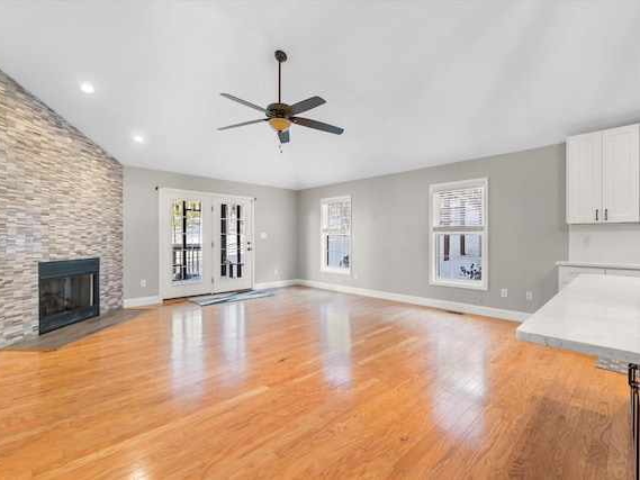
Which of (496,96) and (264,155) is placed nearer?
(496,96)

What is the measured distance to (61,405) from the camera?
2.25m

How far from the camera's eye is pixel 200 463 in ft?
5.39

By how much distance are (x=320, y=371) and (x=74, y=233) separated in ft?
12.8

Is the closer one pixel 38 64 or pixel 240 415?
pixel 240 415

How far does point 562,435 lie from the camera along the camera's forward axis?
5.91 ft

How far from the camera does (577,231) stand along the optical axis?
3785 millimetres

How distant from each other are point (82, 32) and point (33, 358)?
3.19 meters

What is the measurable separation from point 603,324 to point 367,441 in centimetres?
139

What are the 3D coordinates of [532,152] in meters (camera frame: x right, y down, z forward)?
(2.88, -1.19, 4.15)

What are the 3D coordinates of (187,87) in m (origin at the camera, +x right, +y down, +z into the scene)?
(-1.66, -1.92, 3.98)

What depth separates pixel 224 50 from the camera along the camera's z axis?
139 inches

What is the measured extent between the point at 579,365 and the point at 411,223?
10.5 feet

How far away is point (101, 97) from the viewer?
3908 mm

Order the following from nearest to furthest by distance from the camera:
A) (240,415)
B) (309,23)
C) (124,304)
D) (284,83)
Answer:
(240,415), (309,23), (284,83), (124,304)

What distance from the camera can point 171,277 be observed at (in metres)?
5.87

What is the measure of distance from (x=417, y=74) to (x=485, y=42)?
714 millimetres

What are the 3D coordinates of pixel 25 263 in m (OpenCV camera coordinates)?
(-3.31, 0.27, 3.62)

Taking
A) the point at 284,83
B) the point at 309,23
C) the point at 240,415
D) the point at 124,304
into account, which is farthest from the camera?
the point at 124,304

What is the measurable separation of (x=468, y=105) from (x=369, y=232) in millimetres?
2994

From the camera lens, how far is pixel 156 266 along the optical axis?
567 centimetres

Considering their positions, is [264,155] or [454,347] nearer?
[454,347]

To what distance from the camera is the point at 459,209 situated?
496 centimetres
